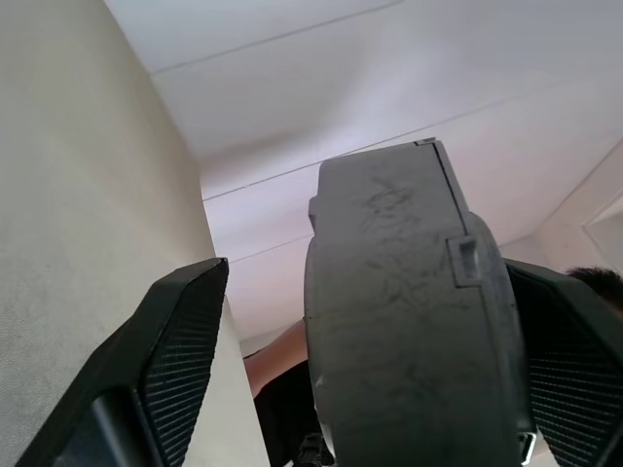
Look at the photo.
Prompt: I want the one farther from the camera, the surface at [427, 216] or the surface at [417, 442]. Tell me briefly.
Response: Probably the surface at [427, 216].

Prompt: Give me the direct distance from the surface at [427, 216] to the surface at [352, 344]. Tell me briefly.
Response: Close to 3.3 centimetres.

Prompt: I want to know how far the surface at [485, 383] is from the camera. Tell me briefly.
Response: Maybe 6.8 centimetres.

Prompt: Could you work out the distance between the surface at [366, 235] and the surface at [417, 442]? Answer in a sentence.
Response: They're about 4.1 centimetres apart.

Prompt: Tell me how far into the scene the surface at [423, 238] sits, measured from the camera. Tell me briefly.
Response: About 8.1 centimetres from the camera.

